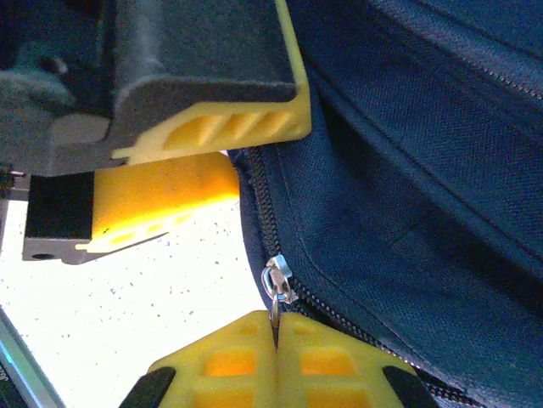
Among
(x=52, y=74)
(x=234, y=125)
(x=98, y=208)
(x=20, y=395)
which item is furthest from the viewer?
(x=20, y=395)

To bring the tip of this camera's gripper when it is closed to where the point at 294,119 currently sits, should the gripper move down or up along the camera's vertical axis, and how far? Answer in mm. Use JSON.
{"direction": "up", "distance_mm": 57}

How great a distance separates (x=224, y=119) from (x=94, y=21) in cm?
2.6

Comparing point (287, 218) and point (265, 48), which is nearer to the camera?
point (265, 48)

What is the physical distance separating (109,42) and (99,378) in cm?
24.0

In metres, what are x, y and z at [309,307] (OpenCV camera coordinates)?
(0.011, 0.029, 0.097)

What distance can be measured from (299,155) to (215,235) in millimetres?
117

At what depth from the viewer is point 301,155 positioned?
0.328 ft

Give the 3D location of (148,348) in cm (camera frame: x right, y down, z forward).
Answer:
(-8.0, 9.0, 21.1)

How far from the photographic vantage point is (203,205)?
0.12 meters

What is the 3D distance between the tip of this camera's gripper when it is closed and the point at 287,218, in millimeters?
32

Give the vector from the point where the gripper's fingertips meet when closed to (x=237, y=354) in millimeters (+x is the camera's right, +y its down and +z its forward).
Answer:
(-9, -3, -22)

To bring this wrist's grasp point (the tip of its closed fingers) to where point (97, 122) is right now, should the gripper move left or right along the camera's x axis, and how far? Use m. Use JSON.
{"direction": "left", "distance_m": 0.026}

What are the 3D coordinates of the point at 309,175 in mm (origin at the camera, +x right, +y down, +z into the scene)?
(11, -10, 100)

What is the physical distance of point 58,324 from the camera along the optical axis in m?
0.25

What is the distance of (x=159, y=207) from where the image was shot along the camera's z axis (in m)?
0.11

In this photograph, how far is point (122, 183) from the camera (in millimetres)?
105

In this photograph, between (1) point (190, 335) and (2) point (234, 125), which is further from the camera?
(1) point (190, 335)

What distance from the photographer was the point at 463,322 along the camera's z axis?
88mm

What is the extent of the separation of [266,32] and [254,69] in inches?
0.58

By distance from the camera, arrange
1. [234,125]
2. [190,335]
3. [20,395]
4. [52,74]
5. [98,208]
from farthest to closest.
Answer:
[20,395] > [190,335] > [98,208] > [234,125] > [52,74]

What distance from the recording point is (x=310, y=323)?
0.08 meters

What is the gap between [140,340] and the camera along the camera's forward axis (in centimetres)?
21.4

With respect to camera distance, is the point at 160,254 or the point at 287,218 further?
the point at 160,254

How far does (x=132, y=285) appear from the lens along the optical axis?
0.22 metres

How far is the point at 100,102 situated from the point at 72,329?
0.823 feet

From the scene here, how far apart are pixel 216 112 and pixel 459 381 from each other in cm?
8.6
